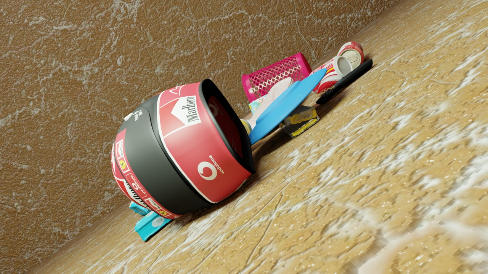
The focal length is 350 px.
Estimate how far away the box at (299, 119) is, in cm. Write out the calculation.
Edges: (286, 132), (314, 107)
Physical size across the line of sight ≈ 7.8 cm
Size in the image = sqrt((314 - 286)^2 + (132 - 107)^2) = 38 px
Distance from the camera = focal length * physical size / size in the image = 350 * 7.8 / 38 = 71.8 cm
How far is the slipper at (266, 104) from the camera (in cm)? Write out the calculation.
Edges: (289, 77), (249, 123)
Physical size across the line of sight ≈ 16.5 cm
Size in the image = sqrt((289 - 249)^2 + (123 - 77)^2) = 61 px
Distance from the camera = focal length * physical size / size in the image = 350 * 16.5 / 61 = 94.7 cm
